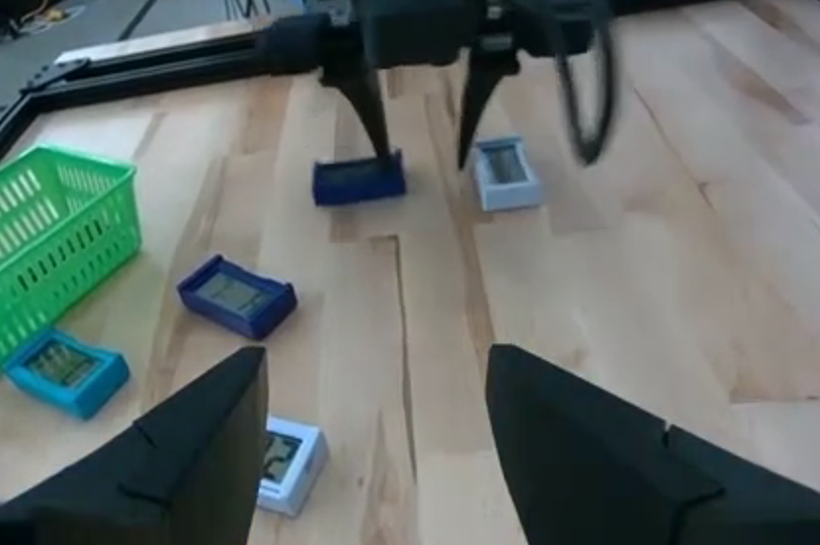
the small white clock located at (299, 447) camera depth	0.268m.
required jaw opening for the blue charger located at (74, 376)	0.036m.
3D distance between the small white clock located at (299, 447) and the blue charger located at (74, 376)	0.137m.
